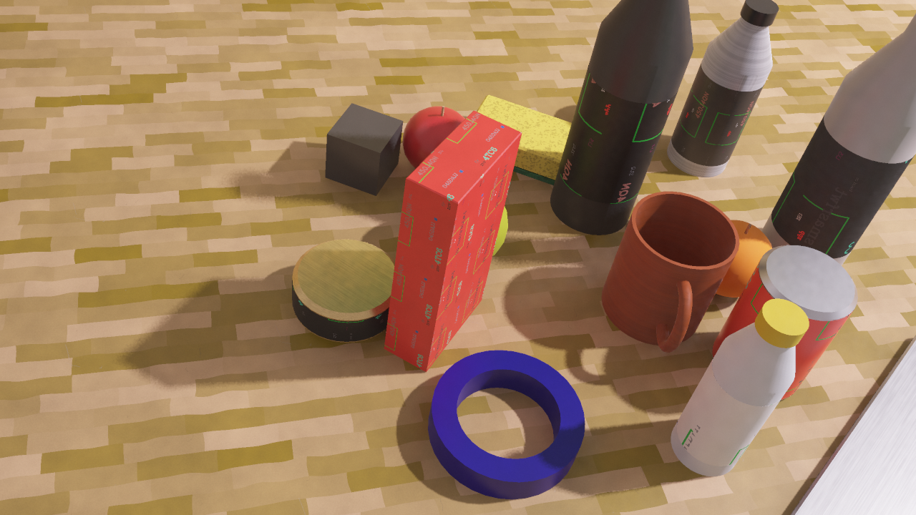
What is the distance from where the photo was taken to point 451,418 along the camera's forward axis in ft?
2.09

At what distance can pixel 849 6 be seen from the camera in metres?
1.19

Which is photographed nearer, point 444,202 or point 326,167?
point 444,202

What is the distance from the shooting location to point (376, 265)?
0.71 meters

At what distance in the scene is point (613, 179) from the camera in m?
0.77

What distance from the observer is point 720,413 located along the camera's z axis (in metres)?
0.61

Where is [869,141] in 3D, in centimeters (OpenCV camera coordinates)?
(31.8, -9.0, 69.6)

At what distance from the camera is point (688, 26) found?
2.270ft

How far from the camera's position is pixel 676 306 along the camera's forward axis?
2.317ft

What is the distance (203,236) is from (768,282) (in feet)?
1.49

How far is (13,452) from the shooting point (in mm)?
600

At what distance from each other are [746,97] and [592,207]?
183 mm

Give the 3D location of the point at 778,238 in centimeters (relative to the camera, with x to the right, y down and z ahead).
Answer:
(28.4, -1.7, 79.9)

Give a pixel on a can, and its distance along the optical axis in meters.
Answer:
(343, 290), 0.690 meters

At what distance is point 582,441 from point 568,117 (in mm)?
409

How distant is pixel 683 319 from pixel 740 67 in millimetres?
274

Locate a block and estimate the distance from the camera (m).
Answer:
[363, 149], 0.785 m

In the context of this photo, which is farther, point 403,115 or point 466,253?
point 403,115

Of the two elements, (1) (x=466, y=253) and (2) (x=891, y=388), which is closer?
(1) (x=466, y=253)
